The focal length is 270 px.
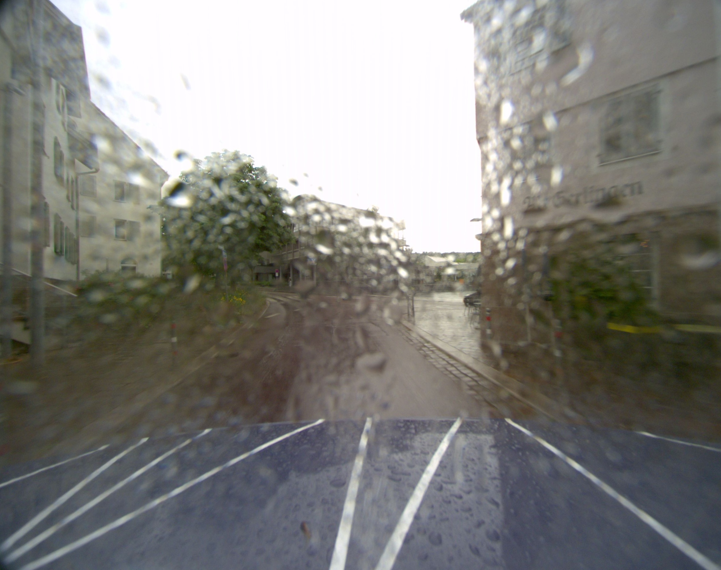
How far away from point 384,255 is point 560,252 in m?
46.6

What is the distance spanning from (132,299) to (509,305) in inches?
449

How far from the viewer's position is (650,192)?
4660 mm

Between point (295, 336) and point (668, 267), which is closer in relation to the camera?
point (668, 267)

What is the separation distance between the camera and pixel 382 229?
178 ft

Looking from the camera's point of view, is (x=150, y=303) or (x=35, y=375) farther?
(x=150, y=303)

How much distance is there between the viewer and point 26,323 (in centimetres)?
604

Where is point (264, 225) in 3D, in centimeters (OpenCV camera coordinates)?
(-551, -341, 1573)

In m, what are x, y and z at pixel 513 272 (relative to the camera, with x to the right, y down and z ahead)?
(3.53, -0.28, 6.06)

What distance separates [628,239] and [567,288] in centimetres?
153

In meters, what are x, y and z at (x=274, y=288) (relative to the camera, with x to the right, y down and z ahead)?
(-14.22, 0.60, 45.46)

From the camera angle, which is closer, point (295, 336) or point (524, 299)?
point (524, 299)

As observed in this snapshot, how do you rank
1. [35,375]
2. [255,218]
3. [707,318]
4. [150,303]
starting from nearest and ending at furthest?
[707,318] < [35,375] < [150,303] < [255,218]

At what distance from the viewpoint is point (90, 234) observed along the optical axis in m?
20.8

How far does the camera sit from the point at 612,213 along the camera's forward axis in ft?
16.3

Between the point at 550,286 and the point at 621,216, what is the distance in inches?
71.3

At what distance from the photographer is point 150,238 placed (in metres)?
23.2

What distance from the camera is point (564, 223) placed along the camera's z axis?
5482mm

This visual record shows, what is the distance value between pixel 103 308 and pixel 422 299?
81.9ft

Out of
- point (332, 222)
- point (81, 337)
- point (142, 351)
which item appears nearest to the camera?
point (142, 351)

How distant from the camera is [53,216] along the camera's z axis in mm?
9569

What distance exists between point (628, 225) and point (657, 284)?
1.20 m

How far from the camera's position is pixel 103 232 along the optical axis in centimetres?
2132
